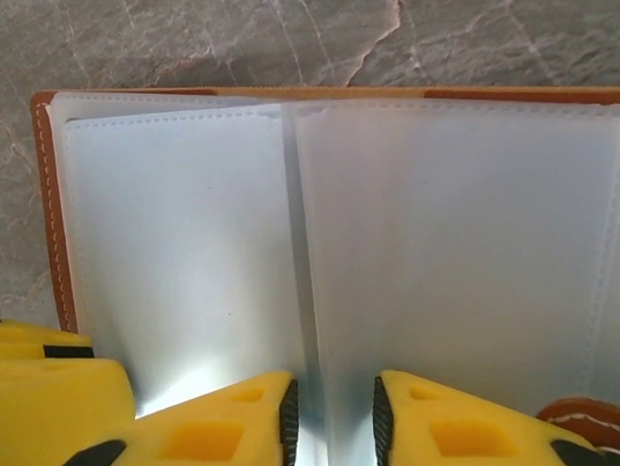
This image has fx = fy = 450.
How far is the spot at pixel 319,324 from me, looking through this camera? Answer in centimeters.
It's 9.1 cm away.
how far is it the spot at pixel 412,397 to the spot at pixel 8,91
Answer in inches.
Somewhere around 5.3 in.
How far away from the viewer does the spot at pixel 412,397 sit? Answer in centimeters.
Maybe 7.9 cm.
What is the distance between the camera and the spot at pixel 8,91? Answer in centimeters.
Its depth is about 13.0 cm.
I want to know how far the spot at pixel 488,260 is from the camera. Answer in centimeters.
7.4 cm.
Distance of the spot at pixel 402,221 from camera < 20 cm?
yes
